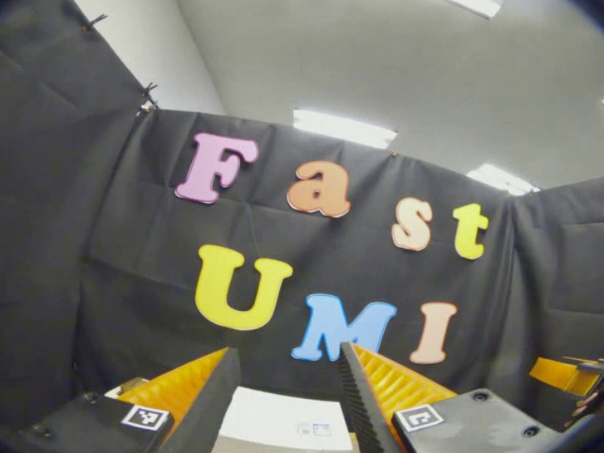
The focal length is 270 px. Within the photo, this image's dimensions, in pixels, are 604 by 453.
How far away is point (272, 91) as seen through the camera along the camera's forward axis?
2.543 m

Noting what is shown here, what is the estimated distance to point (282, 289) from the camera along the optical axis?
97.3 cm

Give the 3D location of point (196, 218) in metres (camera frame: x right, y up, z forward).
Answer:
(-0.409, 0.037, 0.975)

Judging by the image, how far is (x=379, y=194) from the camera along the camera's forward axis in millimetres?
1090

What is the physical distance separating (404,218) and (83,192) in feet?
4.284

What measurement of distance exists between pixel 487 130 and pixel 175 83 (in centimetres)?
313.2

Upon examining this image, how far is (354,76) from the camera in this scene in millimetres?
2085

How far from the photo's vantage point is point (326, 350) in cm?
93.9

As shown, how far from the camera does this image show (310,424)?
554 millimetres

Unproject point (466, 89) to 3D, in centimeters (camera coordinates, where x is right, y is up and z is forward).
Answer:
(152.5, 141.7, 177.2)

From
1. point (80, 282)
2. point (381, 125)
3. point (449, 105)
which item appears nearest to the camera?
point (80, 282)

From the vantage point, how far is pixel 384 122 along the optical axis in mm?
2686

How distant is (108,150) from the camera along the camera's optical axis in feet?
2.835

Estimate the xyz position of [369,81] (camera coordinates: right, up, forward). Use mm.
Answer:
(648, 1544, 2092)

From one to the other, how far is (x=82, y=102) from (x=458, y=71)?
2.584 meters

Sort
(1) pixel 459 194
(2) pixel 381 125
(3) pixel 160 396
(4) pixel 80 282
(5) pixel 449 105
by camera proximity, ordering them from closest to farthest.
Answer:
(3) pixel 160 396 < (4) pixel 80 282 < (1) pixel 459 194 < (5) pixel 449 105 < (2) pixel 381 125

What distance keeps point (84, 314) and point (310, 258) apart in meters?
0.988

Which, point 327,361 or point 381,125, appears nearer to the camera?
point 327,361

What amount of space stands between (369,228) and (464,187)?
572mm

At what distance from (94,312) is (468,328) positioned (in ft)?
5.334

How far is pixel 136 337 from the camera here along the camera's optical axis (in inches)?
31.89

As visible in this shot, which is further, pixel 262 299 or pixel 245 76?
pixel 245 76

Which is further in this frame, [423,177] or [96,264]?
[423,177]
